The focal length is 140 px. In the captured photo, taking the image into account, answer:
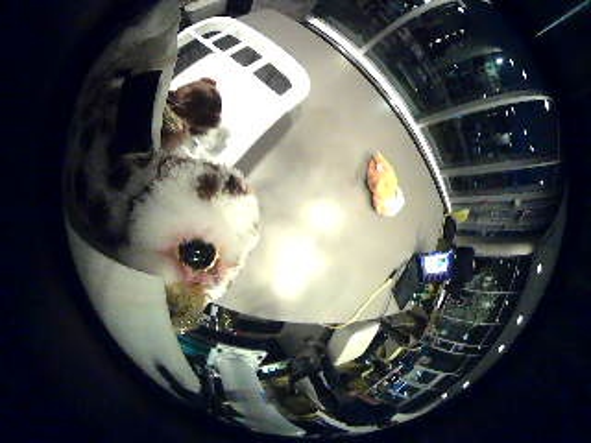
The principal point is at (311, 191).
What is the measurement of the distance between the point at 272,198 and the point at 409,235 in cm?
69.4

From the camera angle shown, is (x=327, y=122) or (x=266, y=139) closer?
(x=266, y=139)

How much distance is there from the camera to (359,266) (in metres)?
0.425

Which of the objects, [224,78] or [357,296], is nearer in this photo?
[224,78]

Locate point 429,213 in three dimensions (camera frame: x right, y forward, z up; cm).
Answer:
(79.1, 77.0, -19.3)

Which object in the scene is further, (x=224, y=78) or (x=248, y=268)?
(x=248, y=268)

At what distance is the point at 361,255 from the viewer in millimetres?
431

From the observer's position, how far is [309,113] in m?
0.364

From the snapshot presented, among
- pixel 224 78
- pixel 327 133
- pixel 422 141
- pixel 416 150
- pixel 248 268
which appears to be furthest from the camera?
pixel 422 141

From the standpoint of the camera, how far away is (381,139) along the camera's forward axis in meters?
0.515

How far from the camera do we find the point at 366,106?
1.601 ft

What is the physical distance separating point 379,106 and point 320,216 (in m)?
0.547

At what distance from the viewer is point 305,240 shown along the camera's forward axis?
1.115ft

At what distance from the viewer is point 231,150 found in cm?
16.2

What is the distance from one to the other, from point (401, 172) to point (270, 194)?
22.91 inches

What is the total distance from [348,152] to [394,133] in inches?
13.30

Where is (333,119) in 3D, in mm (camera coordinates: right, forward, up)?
(58, 402, 205)

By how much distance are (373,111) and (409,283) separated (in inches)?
37.03

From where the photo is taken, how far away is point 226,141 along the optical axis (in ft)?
0.722

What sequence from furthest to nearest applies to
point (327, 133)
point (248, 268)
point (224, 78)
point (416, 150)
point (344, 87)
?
1. point (416, 150)
2. point (344, 87)
3. point (327, 133)
4. point (248, 268)
5. point (224, 78)

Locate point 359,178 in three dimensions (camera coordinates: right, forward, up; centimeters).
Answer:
(14.6, 43.9, 2.3)

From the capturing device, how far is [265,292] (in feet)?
0.908

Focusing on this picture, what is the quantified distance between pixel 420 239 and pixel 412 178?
39.2cm
